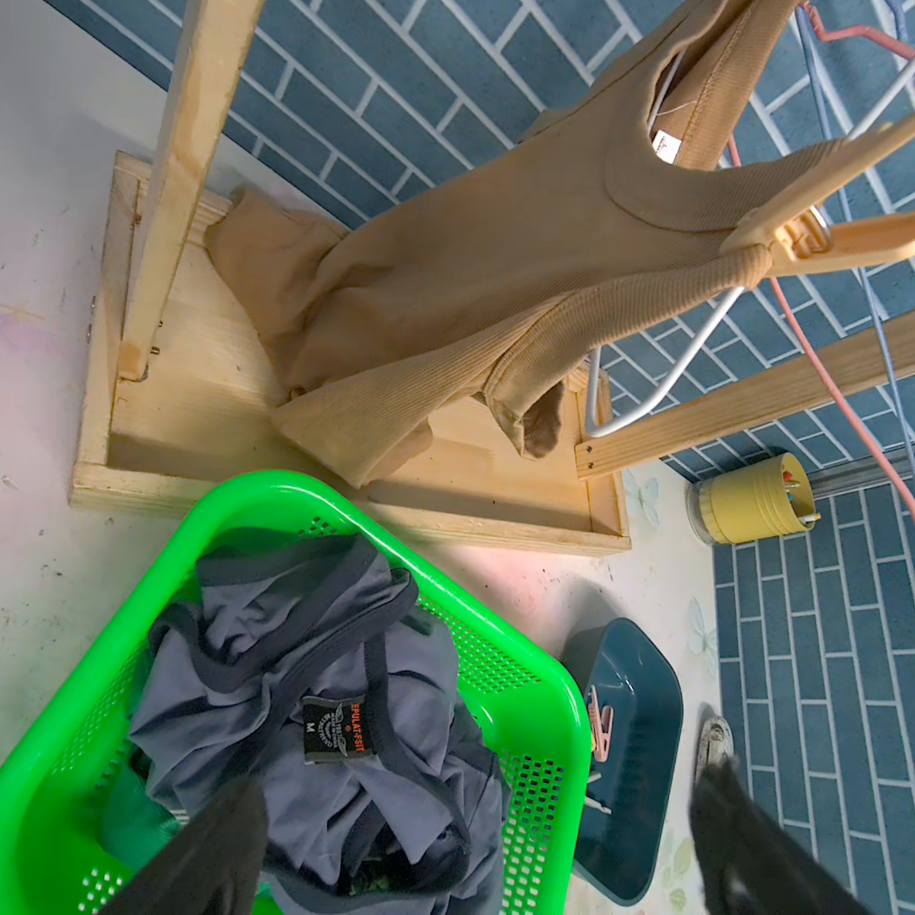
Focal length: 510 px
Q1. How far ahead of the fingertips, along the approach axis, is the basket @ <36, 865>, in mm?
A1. Around 85 millimetres forward.

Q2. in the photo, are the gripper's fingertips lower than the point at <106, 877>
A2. No.

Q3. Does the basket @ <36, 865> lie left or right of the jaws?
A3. From what I can see, left.

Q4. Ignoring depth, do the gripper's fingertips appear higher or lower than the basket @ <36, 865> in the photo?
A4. In the photo, the gripper's fingertips appear higher than the basket @ <36, 865>.

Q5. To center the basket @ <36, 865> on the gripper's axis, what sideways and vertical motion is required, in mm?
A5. Move the gripper 217 millimetres left and 181 millimetres down.

